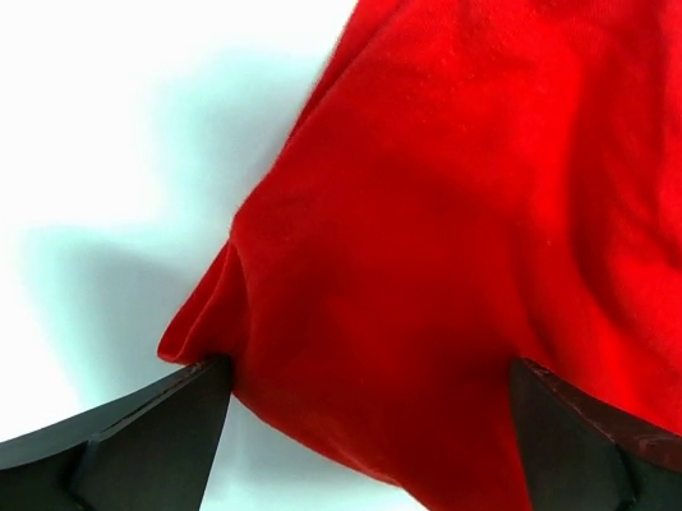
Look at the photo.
(1) side-to-side offset of the shirt seen at 496,230 from fingertips
Solution: 35mm to the right
